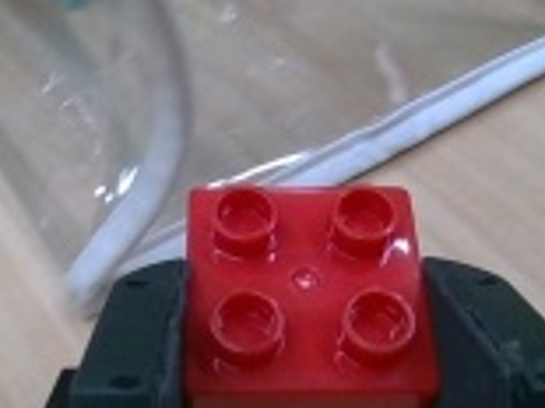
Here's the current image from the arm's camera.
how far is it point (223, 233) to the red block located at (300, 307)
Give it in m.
Close to 0.015 m.
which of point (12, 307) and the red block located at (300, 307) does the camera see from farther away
Looks like point (12, 307).
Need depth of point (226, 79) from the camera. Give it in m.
I'd say 0.231 m.
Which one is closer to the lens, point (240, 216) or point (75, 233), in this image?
Looks like point (240, 216).
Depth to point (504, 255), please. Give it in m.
It's 0.196 m away.
